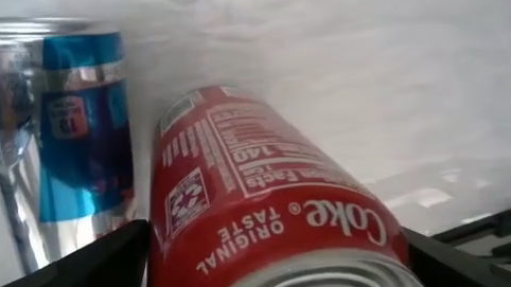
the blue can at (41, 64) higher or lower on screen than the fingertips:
higher
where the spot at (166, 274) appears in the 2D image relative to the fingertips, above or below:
below
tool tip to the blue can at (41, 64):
8.3cm
